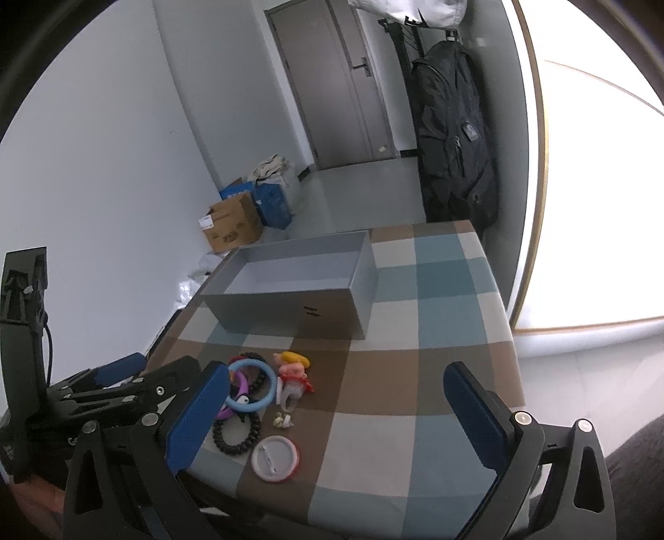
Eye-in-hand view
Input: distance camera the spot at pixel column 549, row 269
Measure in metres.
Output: 0.361
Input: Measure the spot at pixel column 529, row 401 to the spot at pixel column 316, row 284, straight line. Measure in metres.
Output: 0.606
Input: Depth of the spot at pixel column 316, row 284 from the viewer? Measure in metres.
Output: 0.322
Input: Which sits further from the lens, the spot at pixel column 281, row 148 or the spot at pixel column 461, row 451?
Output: spot at pixel column 281, row 148
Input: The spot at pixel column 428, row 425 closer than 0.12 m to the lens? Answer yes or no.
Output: No
